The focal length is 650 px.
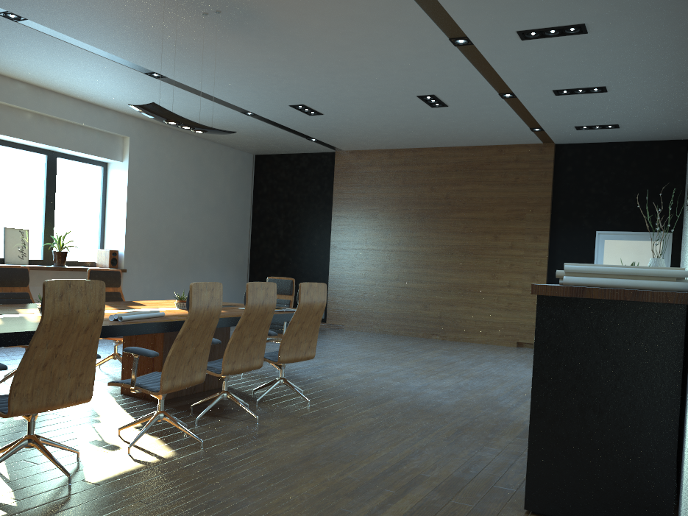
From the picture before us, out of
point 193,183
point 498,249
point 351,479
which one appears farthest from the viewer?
point 193,183

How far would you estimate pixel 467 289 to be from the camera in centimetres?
1232

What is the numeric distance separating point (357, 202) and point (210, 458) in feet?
31.7

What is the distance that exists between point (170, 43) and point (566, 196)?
24.2 feet

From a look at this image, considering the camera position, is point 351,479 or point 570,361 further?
point 351,479

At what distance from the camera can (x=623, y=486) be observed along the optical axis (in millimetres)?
3223

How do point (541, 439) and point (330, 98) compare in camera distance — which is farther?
point (330, 98)

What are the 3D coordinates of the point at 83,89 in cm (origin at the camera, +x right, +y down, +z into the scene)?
(-387, -250, 983)

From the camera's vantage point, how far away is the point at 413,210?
42.3 feet

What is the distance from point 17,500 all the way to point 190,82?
6.92 meters

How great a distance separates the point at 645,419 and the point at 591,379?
12.2 inches

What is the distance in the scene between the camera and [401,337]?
494 inches

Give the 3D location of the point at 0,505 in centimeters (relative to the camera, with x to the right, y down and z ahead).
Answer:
(-170, 122, 319)

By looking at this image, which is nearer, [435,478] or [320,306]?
[435,478]

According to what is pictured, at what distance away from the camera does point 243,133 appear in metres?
12.4

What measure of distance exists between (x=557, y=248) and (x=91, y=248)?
825 cm

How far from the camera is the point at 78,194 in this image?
11155 millimetres

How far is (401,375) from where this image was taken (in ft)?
25.8

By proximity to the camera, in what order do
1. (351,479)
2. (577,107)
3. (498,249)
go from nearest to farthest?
(351,479), (577,107), (498,249)

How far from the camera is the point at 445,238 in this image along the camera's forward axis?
12554mm

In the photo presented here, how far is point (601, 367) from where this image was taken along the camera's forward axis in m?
3.30

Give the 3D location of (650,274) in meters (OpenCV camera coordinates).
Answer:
(1.57, 0.09, 3.31)

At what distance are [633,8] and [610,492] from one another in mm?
4474
